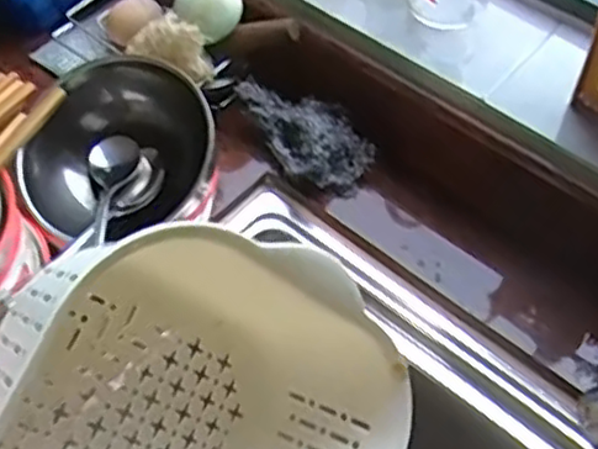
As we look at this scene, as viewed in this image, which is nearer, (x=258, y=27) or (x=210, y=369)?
(x=210, y=369)

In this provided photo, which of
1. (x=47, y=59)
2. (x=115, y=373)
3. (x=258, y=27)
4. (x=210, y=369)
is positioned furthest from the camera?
(x=47, y=59)

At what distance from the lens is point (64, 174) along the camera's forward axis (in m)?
0.536

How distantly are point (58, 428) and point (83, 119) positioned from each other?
0.760 ft

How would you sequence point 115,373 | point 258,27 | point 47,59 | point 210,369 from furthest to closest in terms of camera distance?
point 47,59 → point 258,27 → point 210,369 → point 115,373

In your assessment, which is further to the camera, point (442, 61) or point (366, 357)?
point (442, 61)

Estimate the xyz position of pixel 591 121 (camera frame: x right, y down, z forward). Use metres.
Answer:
(0.211, -0.074, 0.564)

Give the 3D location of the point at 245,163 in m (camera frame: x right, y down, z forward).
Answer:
(-0.044, -0.051, 0.663)

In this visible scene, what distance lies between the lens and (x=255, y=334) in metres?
0.471

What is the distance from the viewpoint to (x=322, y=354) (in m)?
0.491

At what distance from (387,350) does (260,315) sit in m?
0.084

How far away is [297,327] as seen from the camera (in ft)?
1.568

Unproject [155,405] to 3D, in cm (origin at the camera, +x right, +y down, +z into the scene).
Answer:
(-8.0, 10.1, 44.1)

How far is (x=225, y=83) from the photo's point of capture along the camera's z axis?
659mm

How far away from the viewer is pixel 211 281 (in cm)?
44.3

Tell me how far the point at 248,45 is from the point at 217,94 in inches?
1.98

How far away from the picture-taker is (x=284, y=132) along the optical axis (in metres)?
0.627

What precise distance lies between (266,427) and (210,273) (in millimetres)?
118

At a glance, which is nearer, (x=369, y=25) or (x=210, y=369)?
(x=210, y=369)

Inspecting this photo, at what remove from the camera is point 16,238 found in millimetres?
452

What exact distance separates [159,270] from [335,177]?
220mm

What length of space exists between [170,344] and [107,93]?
0.631 ft

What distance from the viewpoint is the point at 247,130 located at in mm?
678
